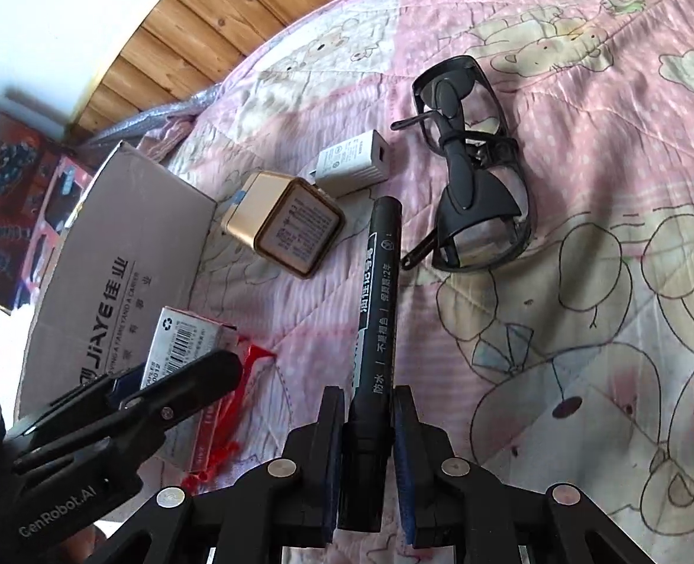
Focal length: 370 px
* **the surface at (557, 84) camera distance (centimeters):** 16.1
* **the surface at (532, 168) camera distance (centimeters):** 15.3
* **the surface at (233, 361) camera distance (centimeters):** 14.4
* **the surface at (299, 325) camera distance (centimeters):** 20.7
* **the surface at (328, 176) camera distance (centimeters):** 21.8
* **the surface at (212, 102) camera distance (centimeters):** 57.5
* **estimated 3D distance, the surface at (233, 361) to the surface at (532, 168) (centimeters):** 16.2
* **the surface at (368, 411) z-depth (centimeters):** 10.7
